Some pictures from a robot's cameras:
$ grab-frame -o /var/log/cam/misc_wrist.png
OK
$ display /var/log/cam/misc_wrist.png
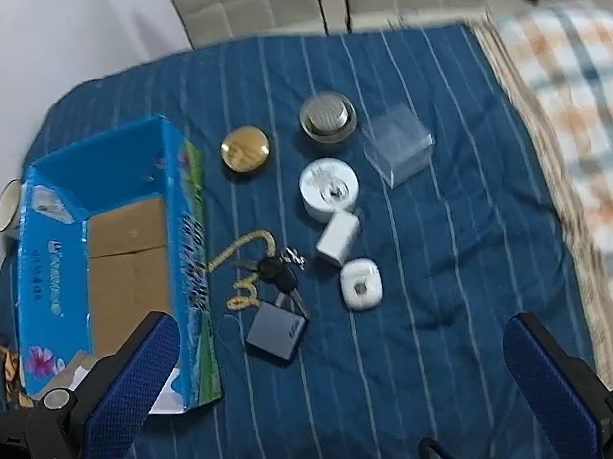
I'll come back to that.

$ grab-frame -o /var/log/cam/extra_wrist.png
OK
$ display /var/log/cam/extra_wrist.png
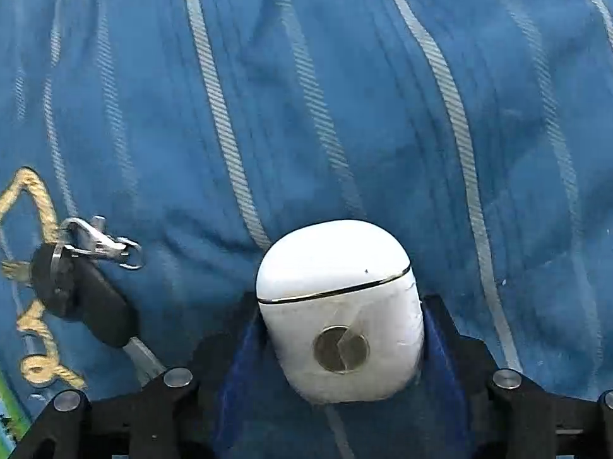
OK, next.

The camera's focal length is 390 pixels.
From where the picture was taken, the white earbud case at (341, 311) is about 0.101 metres away.
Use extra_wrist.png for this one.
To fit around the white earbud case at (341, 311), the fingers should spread 0.044 metres.
